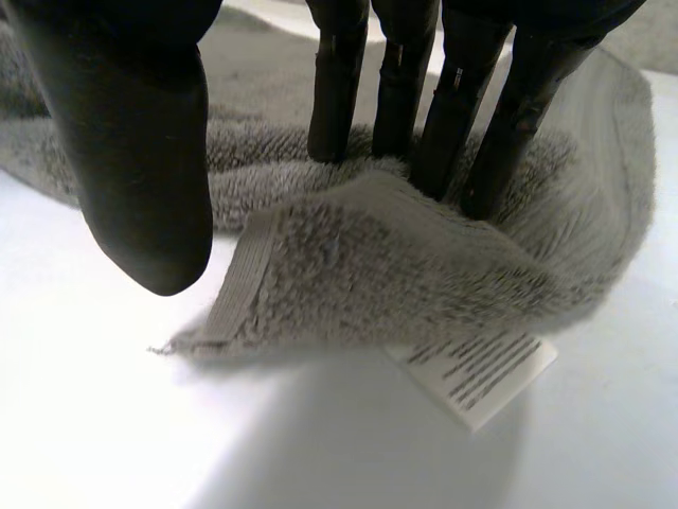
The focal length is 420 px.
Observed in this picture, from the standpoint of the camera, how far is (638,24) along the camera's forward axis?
1.769 ft

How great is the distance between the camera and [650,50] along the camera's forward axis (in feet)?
1.79

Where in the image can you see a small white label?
[481,366]
